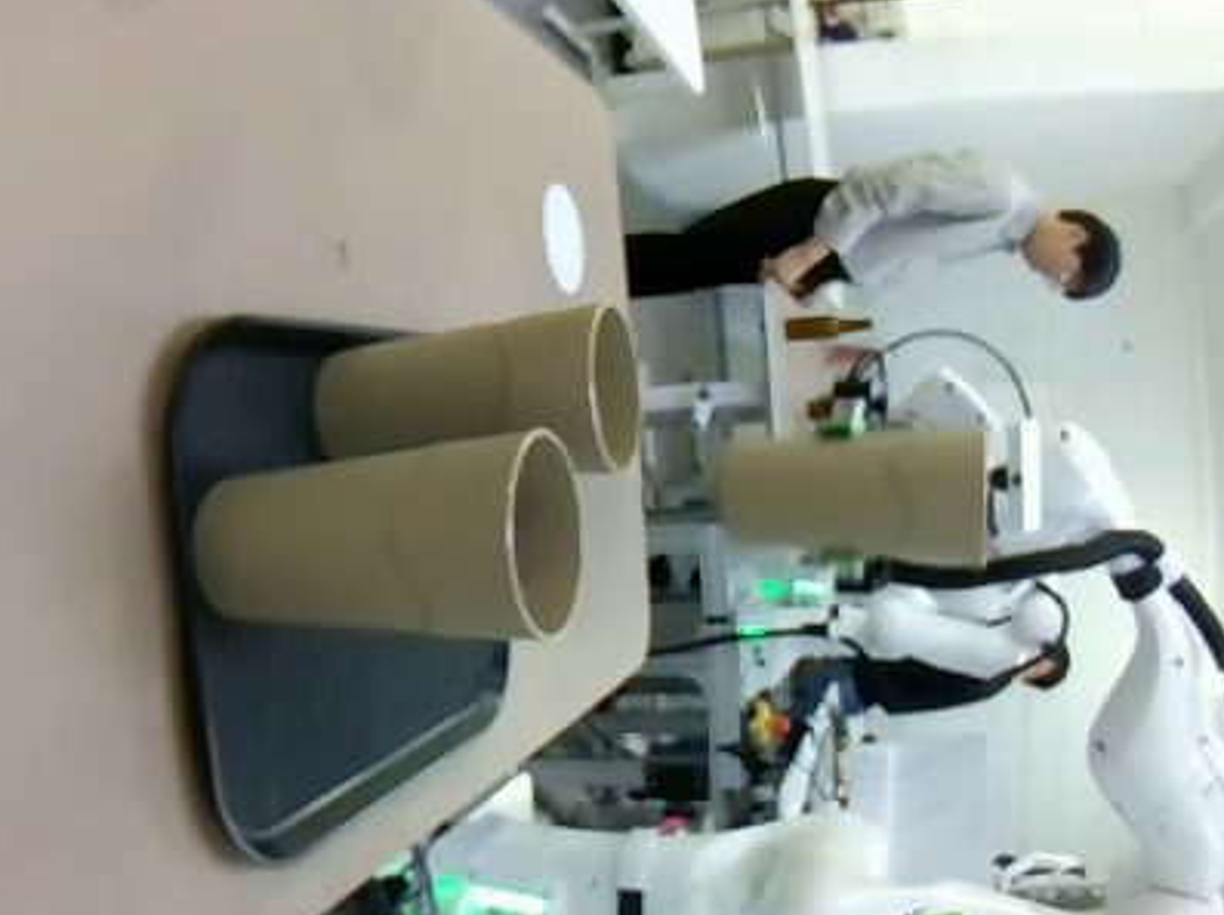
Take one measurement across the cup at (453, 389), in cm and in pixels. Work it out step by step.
Physical size ≈ 17.0 cm
Edges: (316, 389), (636, 389)
Size in pixels = 636 - 316 = 320 px
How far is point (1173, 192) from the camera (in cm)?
412.4
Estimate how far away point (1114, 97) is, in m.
3.35
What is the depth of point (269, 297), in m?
0.54
